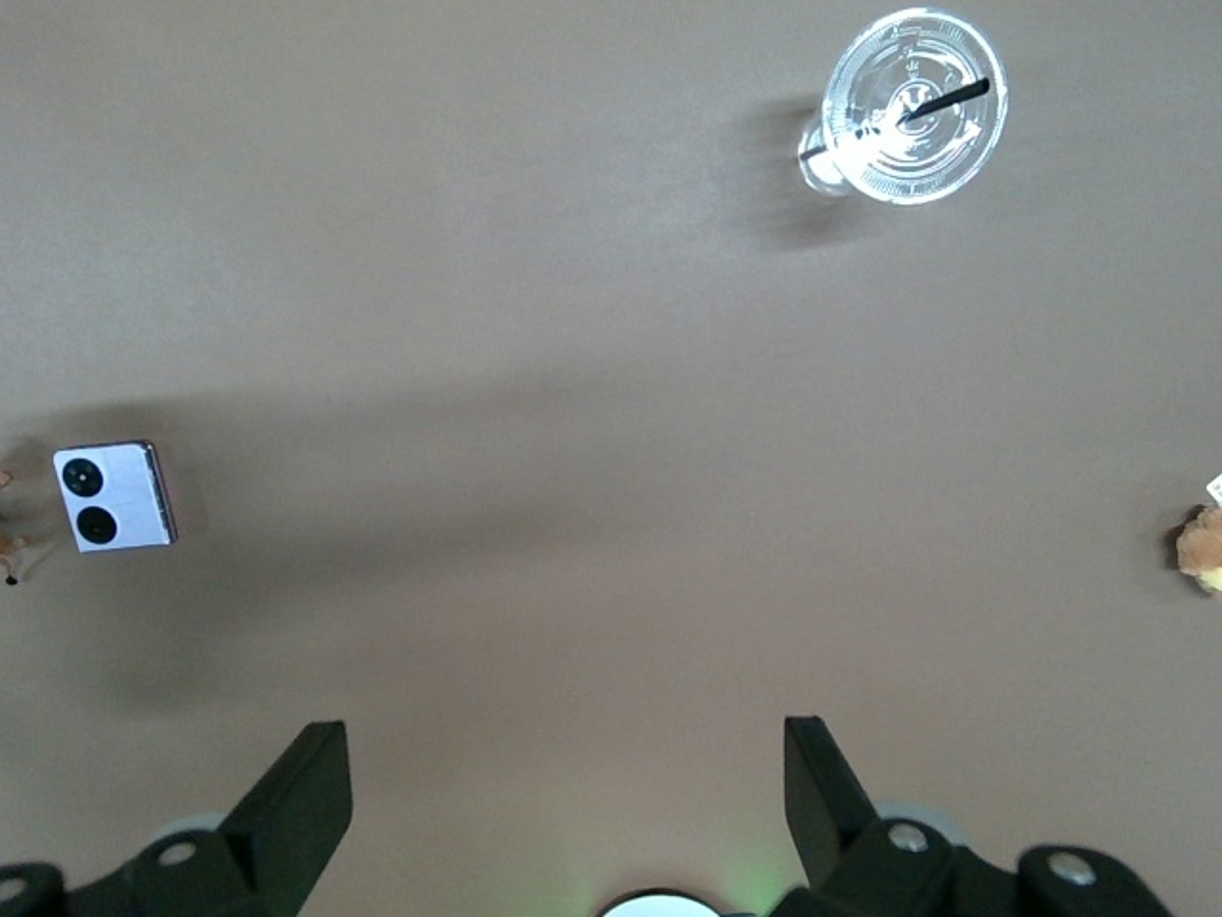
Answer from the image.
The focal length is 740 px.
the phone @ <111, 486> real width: 7.8cm
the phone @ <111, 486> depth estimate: 57.5cm
